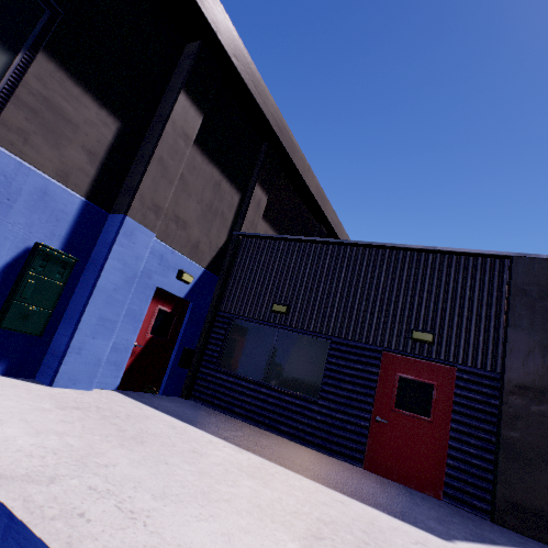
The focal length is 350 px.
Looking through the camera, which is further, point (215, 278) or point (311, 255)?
point (215, 278)

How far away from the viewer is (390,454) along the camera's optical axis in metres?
7.65

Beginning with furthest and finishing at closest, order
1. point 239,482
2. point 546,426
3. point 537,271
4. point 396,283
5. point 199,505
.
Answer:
1. point 396,283
2. point 537,271
3. point 546,426
4. point 239,482
5. point 199,505

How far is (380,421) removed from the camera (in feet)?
26.0

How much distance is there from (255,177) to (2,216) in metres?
7.40

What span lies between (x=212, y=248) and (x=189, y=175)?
7.41 feet

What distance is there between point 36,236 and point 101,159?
205cm

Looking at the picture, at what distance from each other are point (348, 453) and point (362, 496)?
230cm

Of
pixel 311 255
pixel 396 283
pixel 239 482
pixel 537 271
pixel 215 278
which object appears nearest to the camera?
pixel 239 482

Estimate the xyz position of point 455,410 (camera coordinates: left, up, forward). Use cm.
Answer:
(-360, -269, 736)

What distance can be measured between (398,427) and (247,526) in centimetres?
528

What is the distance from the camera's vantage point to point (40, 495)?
9.06 ft

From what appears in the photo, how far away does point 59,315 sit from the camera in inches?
268

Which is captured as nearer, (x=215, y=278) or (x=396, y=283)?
(x=396, y=283)

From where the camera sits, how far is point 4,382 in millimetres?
5681

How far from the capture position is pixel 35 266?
6072mm

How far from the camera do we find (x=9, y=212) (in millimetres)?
5754

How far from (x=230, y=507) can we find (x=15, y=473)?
198 centimetres

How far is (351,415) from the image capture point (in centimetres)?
810

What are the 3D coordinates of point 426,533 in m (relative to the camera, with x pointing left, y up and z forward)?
(-1.97, -3.34, 4.87)

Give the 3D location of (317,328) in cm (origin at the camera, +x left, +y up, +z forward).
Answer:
(-110, -136, 909)

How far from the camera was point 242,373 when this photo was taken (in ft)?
31.7

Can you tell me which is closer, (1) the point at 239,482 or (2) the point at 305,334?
(1) the point at 239,482
